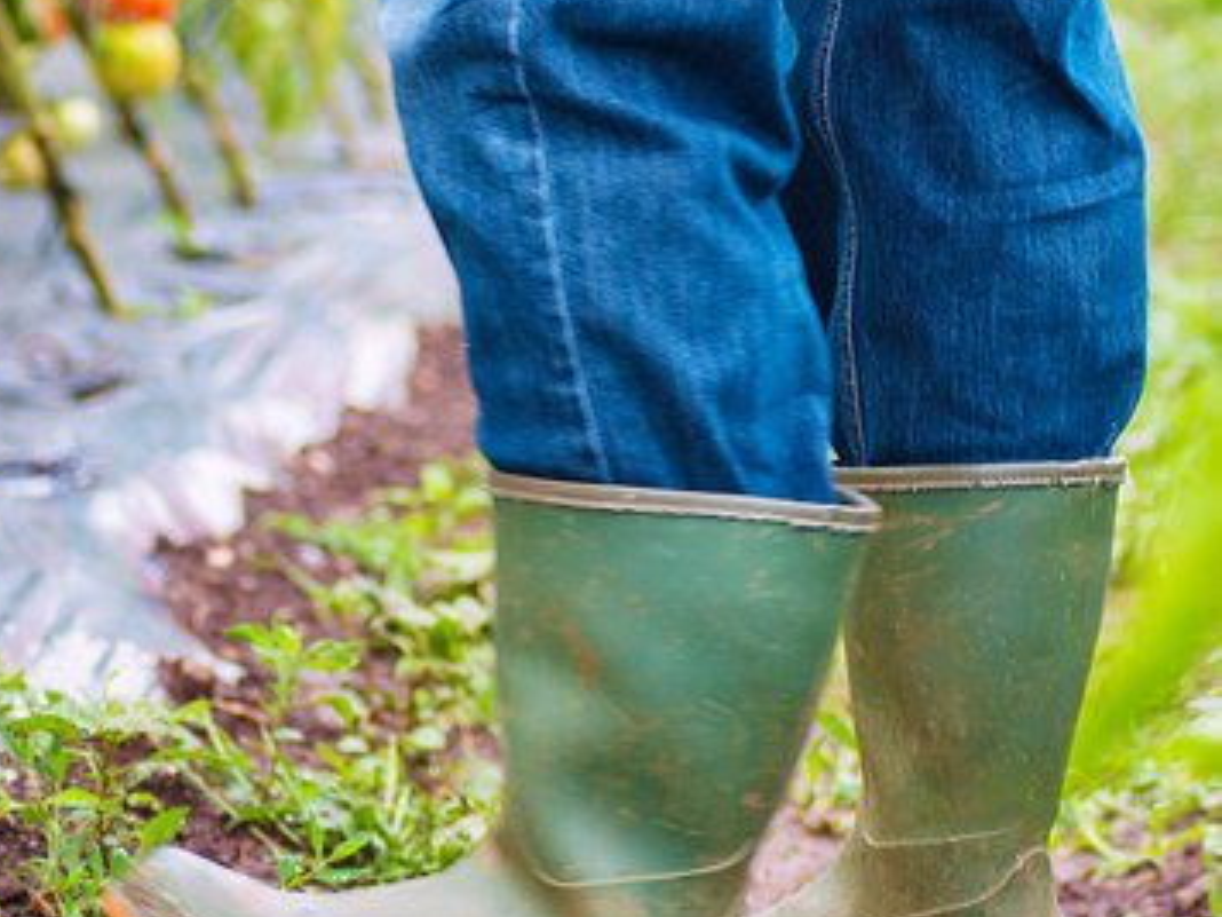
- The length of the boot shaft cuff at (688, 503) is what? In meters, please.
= 0.17
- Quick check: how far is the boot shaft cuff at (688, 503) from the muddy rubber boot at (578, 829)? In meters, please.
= 0.17
